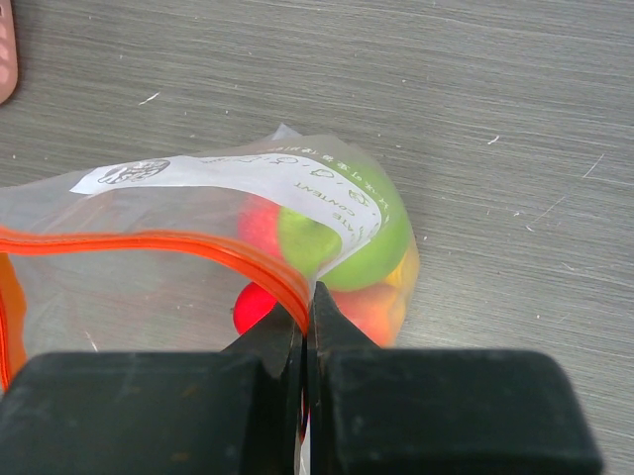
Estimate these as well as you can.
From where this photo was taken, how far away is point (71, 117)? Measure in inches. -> approximately 15.7 in
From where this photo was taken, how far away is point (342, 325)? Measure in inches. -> approximately 3.8 in
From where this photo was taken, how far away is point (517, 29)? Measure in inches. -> approximately 14.3 in
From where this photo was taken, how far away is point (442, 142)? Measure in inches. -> approximately 14.4 in
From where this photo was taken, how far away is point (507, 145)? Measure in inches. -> approximately 14.2 in
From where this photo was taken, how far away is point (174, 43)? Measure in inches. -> approximately 15.4 in
